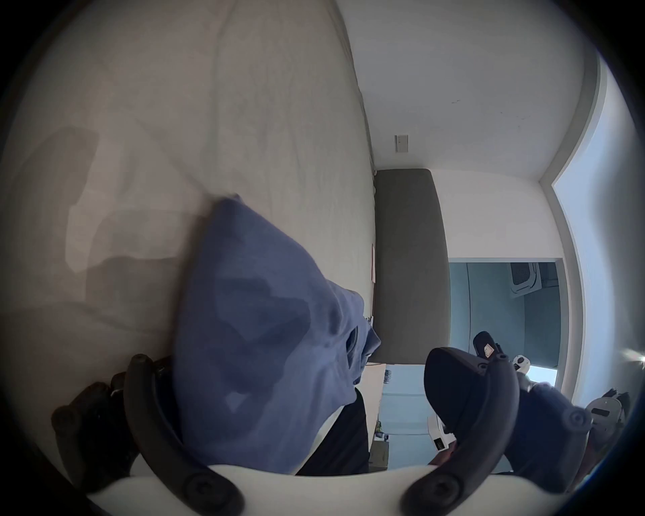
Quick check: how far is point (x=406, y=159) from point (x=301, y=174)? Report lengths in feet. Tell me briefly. Around 5.2 feet, point to point.
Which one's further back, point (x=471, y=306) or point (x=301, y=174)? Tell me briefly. Point (x=471, y=306), by depth.
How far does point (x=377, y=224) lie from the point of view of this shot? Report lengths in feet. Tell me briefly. Maybe 4.4 feet.
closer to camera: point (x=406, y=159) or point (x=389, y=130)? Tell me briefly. Going with point (x=389, y=130).
